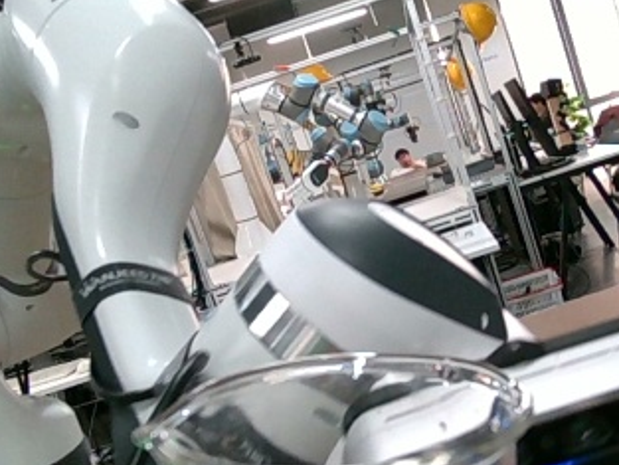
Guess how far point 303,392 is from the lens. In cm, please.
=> 14.3 centimeters
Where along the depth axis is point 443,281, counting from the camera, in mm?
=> 311 millimeters
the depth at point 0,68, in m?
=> 0.581 meters
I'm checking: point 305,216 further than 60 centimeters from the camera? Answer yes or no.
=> No
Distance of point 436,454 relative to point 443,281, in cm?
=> 21.2 centimeters
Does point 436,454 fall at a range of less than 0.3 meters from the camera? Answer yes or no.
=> Yes
